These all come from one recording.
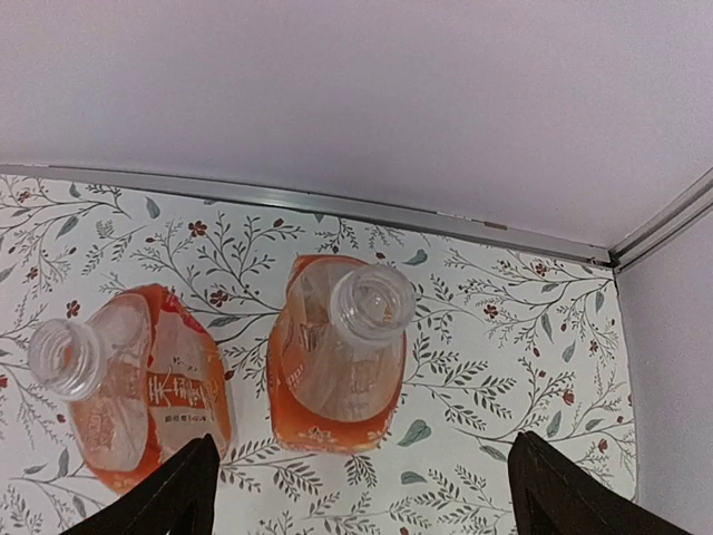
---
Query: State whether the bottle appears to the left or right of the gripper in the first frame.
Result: left
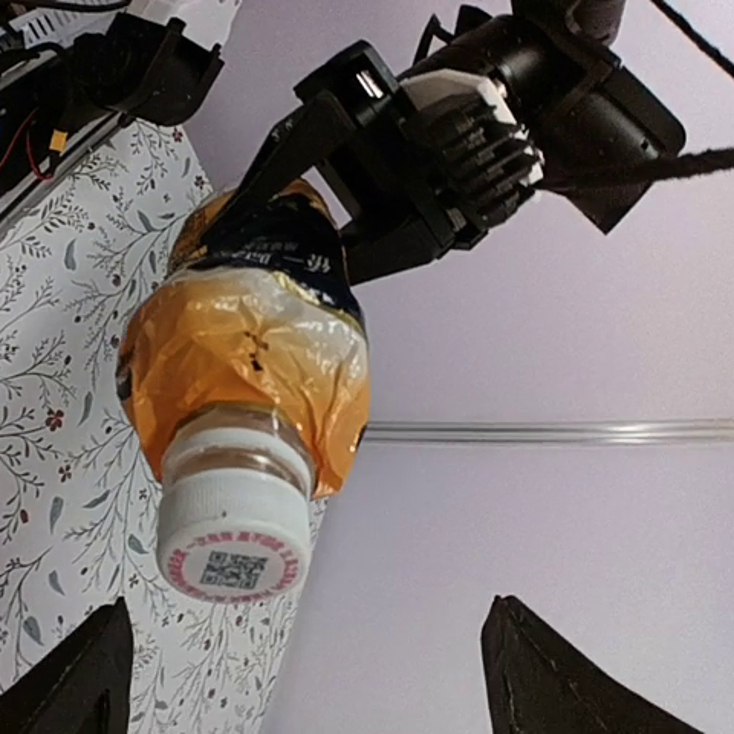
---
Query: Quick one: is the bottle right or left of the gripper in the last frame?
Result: left
